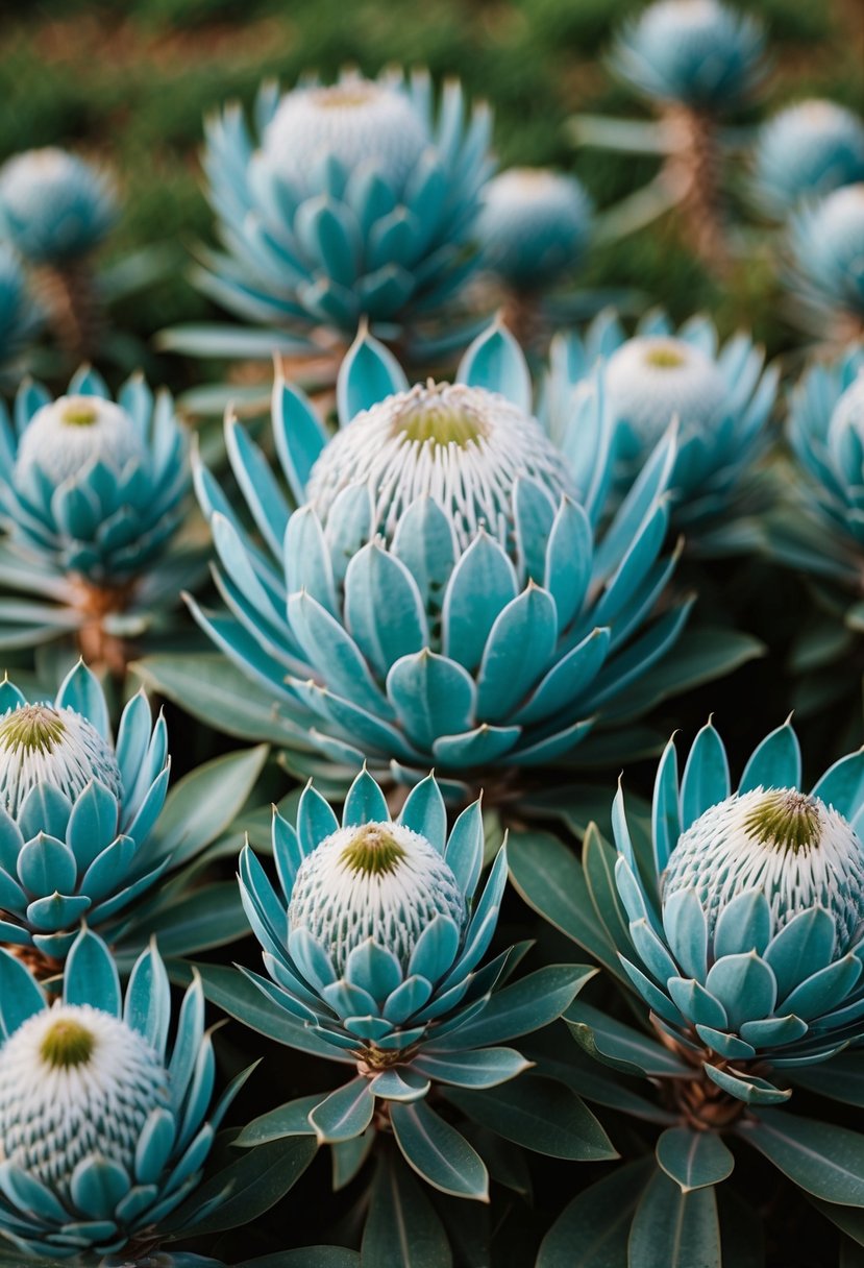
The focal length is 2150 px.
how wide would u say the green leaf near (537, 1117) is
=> approximately 19mm
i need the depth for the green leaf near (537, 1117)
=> approximately 573mm
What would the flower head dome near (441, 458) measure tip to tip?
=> approximately 71mm
